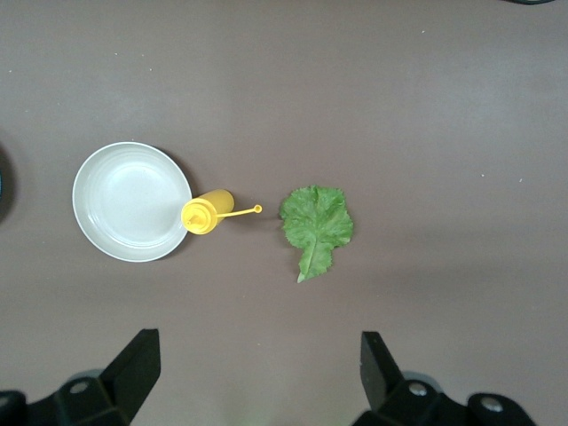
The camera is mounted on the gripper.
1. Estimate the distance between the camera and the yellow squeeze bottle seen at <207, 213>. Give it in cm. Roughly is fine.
Measured from the camera, the yellow squeeze bottle seen at <207, 213> is 43 centimetres away.
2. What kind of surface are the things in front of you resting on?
They are resting on a plain, smooth, grey-brown surface.
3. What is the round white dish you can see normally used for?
It is normally used for holding or serving food.
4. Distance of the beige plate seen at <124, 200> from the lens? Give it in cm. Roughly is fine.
From the lens, the beige plate seen at <124, 200> is about 58 centimetres away.
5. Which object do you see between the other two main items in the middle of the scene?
The yellow squeeze bottle is between the white plate and the green leaf.
